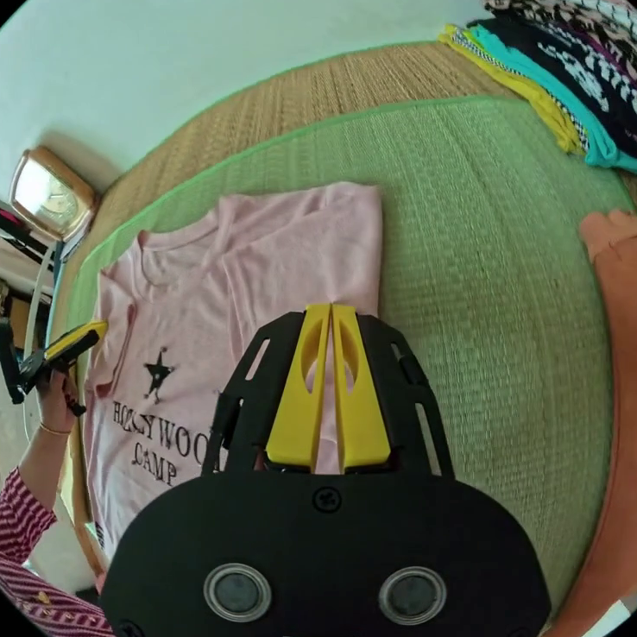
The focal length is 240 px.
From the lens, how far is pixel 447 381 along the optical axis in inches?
7.55

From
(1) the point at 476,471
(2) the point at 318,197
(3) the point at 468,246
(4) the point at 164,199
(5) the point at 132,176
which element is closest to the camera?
(1) the point at 476,471

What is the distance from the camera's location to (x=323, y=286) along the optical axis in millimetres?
248

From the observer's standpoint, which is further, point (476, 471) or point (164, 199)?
point (164, 199)

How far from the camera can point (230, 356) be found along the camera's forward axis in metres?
0.277

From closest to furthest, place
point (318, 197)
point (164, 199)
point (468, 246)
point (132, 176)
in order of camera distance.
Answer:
point (468, 246)
point (318, 197)
point (164, 199)
point (132, 176)

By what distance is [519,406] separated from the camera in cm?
16.2

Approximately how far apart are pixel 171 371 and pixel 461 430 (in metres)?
0.365

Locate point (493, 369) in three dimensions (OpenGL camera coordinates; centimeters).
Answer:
(15.5, -4.6, -17.9)

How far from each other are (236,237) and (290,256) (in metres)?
0.100

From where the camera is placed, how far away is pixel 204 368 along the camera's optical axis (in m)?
0.289

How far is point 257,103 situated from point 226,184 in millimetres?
267

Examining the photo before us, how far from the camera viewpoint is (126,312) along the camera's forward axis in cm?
39.1

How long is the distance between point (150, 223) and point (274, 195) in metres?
0.334

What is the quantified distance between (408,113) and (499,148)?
14.7cm

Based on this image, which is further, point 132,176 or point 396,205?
point 132,176

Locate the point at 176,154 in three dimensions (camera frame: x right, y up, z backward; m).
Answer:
(-0.381, 0.430, -0.491)

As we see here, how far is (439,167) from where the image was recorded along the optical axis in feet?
0.782

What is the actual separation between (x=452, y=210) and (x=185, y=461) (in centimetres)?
45.6

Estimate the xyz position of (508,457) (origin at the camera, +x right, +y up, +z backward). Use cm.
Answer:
(16.8, -12.6, -15.4)

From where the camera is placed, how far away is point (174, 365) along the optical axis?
31.2cm

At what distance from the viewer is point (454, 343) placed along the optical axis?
19.7 cm

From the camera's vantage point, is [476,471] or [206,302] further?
[206,302]
